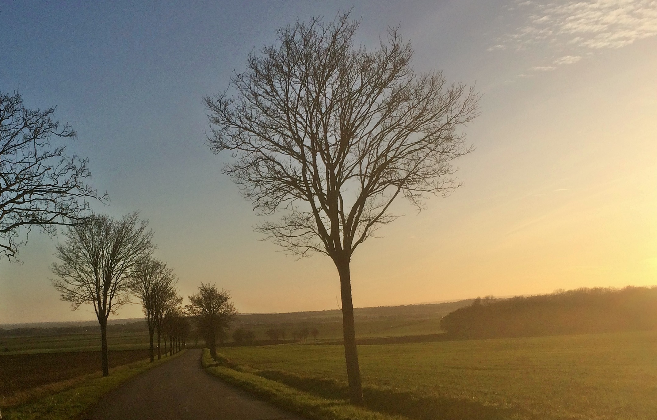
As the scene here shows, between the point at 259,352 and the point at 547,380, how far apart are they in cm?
5416

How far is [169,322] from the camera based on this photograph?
7631 cm

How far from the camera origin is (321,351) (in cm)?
6671

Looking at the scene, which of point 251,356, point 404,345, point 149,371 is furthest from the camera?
point 404,345

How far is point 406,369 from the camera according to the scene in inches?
1391

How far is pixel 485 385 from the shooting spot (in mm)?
24363

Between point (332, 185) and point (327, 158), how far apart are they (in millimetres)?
929

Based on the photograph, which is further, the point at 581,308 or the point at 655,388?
the point at 581,308

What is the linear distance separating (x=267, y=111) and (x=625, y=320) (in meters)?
75.6

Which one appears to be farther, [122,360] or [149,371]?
[122,360]

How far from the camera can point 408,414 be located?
16.2 metres

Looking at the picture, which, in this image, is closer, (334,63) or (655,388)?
(334,63)

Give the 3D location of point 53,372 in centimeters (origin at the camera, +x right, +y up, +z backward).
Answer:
(-2338, -1388, -4436)

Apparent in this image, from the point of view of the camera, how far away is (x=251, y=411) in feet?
54.8

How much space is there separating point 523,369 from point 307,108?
22756mm

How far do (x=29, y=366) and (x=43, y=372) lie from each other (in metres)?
14.9

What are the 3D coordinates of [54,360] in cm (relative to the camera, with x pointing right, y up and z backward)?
(-3634, -2002, -6916)

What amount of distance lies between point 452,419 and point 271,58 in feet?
39.8

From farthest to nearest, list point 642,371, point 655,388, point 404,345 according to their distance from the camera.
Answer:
1. point 404,345
2. point 642,371
3. point 655,388

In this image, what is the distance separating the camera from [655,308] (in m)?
76.6

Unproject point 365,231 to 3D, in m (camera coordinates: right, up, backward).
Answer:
(1.17, -0.72, -18.61)

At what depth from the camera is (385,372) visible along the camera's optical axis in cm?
3255

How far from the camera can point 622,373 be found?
29.2 meters
